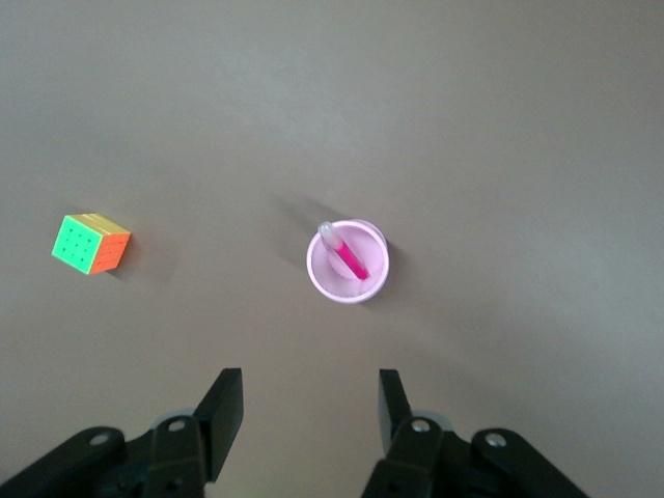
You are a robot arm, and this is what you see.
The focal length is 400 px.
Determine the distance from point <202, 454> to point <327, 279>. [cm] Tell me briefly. The straight-line distance between point <202, 454> and point <327, 279> is 38.1 cm.
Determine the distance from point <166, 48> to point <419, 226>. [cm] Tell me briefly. The straight-line distance between point <166, 48> and point <419, 226> is 40.9 cm.
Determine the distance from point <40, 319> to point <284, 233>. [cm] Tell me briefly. The straight-line distance between point <40, 319> and point <284, 233> is 41.6 cm.
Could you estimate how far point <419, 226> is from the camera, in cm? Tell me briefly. The z-distance from the camera to point <419, 226> is 51.6 cm.
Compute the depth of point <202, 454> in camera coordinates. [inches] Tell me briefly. Relative to the camera, point <202, 454> sits at a depth of 3.9 in.
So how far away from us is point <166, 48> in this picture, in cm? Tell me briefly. The camera is separated from point <166, 48> by 53.0 cm.
